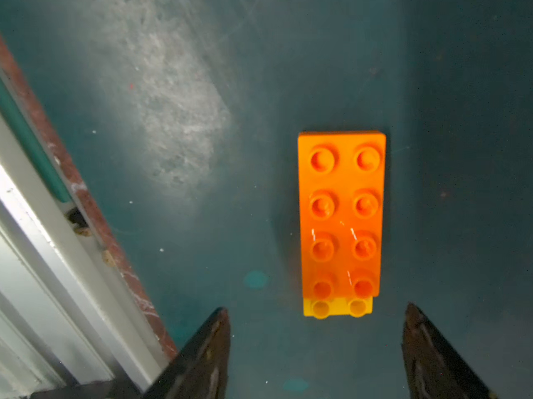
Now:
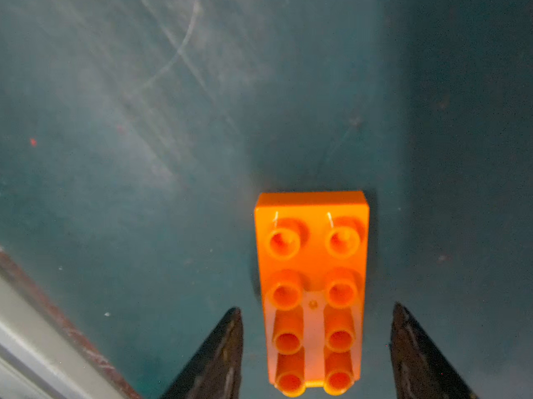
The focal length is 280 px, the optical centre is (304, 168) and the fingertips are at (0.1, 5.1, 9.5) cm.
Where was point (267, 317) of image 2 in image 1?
[304, 234]
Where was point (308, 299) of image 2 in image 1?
[338, 217]
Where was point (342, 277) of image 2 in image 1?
[366, 193]
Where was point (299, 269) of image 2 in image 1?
[332, 188]
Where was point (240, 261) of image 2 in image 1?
[278, 197]
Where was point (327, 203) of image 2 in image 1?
[353, 134]
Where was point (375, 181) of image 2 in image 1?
[389, 121]
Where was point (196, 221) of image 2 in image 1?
[246, 158]
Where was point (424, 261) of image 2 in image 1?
[429, 197]
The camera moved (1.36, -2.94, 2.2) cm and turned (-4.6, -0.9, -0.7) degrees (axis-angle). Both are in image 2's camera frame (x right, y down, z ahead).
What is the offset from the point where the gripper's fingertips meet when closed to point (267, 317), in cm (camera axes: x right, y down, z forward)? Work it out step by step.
Same point in image 1: (304, 234)
Lens distortion: small
With the camera's turn undone = (304, 234) rotated by (4.6, 0.9, 0.7) degrees = (308, 211)
Parallax in y = 211 − 317 = -106 px
Pixels from centre = 211 − 168 = 43 px
Depth = (focal length × move down − pixels from centre × move ahead) / parallax = (280 × (-2.94) − 43 × 2.2) / (-106) = (-823.2 − 94.6) / (-106) = -917.8 / (-106) = 8.7 cm
Right of the camera ≈ -1.2 cm
Down from the camera ≈ 4.3 cm
Offset = (right, down, depth) − fingertips = (-1.2, 4.3, 8.7) − (0.1, 5.1, 9.5) = (-1.3, -0.8, -0.8) cm
Between the fingers? maybe
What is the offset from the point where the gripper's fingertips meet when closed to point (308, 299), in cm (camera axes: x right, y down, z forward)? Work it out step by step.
Same point in image 1: (338, 217)
Lens distortion: small
With the camera's turn undone = (338, 217) rotated by (4.6, 0.9, 0.7) degrees = (342, 195)
Parallax in y = 195 − 299 = -104 px
Pixels from centre = 195 − 168 = 27 px
Depth = (focal length × move down − pixels from centre × move ahead) / parallax = (280 × (-2.94) − 27 × 2.2) / (-104) = (-823.2 − 59.4) / (-104) = -882.6 / (-104) = 8.5 cm
Right of the camera ≈ 0.1 cm
Down from the camera ≈ 3.7 cm
Offset = (right, down, depth) − fingertips = (0.1, 3.7, 8.5) − (0.1, 5.1, 9.5) = (0.0, -1.4, -1.0) cm
Between the fingers? maybe
